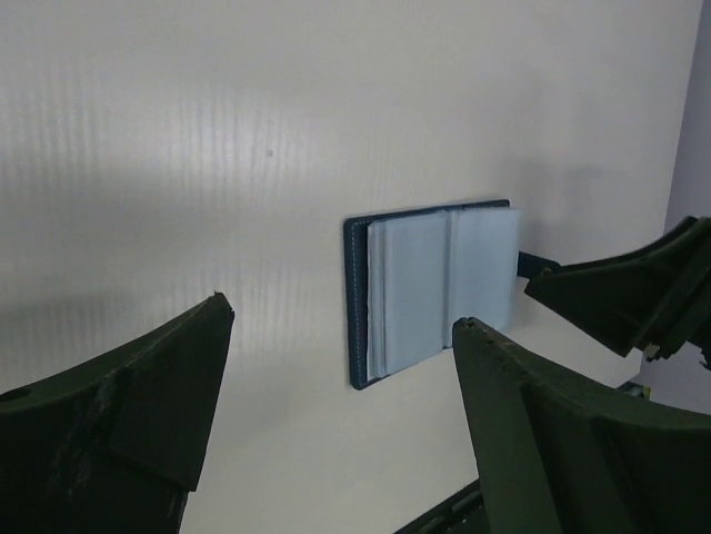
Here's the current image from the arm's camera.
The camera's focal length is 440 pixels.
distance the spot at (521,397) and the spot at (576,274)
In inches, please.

9.4 inches.

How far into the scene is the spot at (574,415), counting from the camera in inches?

2.7 inches.

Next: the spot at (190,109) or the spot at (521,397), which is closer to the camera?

The spot at (521,397).

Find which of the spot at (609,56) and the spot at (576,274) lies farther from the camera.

The spot at (609,56).

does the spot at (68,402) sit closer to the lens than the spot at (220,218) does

Yes.

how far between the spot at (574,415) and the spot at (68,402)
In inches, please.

3.3 inches.

